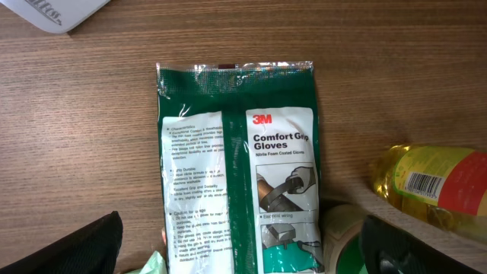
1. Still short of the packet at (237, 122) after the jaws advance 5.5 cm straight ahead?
yep
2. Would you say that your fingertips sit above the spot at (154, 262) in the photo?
yep
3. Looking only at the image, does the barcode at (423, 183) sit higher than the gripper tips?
yep
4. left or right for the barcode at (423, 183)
right
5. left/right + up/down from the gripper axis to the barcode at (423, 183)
0.131 m right, 0.033 m down
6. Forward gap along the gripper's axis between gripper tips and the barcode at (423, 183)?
0.075 m
